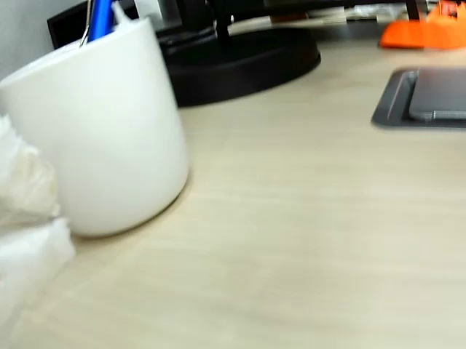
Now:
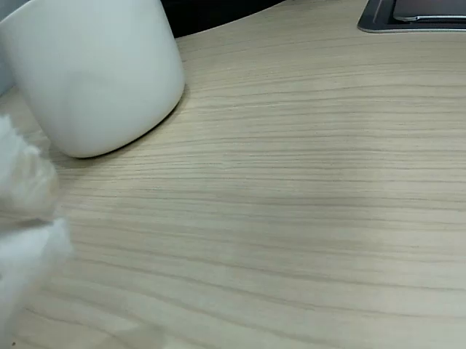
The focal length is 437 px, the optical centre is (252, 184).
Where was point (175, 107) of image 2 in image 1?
[179, 194]
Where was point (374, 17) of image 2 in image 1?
[389, 112]
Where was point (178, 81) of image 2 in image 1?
[183, 167]
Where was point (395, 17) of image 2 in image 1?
[411, 113]
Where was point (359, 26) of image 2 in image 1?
[372, 121]
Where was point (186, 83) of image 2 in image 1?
[190, 168]
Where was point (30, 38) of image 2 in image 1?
[33, 105]
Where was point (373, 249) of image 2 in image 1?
out of view
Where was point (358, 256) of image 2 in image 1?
out of view
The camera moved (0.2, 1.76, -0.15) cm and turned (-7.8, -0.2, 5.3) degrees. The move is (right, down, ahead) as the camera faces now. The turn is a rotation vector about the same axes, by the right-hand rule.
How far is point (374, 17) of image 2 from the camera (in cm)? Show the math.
Match in image 1: (389, 112)
Lens distortion: too large to triangulate
Estimated depth ≈ 23.0 cm
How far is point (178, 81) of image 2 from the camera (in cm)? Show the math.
Match in image 1: (183, 167)
Lens distortion: too large to triangulate
Estimated depth ≈ 20.5 cm
